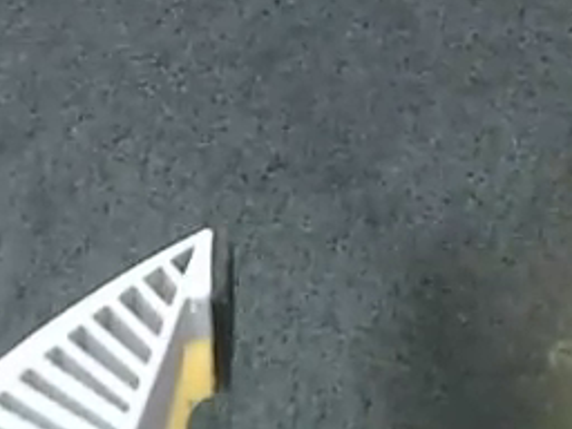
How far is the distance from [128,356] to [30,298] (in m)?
0.068

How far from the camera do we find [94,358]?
0.356ft

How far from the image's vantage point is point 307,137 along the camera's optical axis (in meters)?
0.164

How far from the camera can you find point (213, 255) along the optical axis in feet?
0.408

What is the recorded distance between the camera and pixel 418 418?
0.158 metres

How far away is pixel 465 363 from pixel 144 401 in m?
0.069

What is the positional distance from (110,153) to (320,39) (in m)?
0.040

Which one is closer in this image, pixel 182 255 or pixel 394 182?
pixel 182 255

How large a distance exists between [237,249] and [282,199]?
1.1cm

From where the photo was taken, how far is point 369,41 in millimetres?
163

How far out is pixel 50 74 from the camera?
17.1 cm

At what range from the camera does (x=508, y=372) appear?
156 millimetres

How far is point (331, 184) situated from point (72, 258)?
44 mm

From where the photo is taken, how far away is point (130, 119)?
0.553ft

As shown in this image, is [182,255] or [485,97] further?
[485,97]

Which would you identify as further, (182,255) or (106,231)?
(106,231)

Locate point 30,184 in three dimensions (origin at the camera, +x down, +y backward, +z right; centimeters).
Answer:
(-0.5, -17.1, -4.3)

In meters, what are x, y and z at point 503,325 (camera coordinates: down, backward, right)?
(0.016, -0.157, 0.033)

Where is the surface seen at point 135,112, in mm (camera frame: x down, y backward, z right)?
(-17, -169, -25)

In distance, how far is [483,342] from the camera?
157 mm
